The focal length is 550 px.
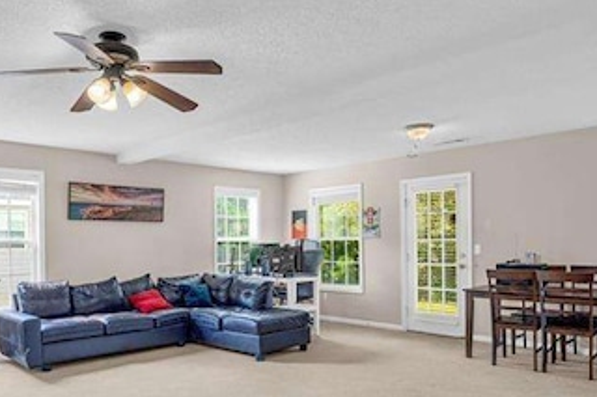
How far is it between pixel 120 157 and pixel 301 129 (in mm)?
2456

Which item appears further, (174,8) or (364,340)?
(364,340)

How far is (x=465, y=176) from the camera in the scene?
7.36 m

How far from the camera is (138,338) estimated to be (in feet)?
19.2

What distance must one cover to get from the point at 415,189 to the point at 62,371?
5127 mm

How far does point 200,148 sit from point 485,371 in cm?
373

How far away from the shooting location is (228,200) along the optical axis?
8615mm

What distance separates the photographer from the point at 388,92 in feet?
14.4

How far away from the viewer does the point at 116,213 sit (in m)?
6.92

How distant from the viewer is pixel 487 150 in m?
7.17

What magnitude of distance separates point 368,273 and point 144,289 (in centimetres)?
337

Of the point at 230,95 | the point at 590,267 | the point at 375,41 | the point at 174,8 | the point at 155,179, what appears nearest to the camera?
the point at 174,8

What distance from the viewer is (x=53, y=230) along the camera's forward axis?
20.5 ft

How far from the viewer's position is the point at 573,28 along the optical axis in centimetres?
331

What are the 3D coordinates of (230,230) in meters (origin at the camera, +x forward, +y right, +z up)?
(8.61, -1.10, -0.51)

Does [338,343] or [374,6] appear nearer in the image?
[374,6]

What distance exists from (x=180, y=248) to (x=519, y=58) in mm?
5183

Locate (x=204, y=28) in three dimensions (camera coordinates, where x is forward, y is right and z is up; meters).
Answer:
(3.12, -0.54, 0.94)

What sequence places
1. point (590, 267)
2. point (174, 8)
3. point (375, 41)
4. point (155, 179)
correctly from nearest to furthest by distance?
point (174, 8) < point (375, 41) < point (590, 267) < point (155, 179)

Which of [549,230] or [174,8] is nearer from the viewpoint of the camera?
[174,8]

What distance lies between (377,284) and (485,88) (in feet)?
13.4

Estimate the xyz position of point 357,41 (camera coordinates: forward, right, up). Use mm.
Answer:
(3476, 330, 931)

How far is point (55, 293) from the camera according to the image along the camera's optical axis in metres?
5.67
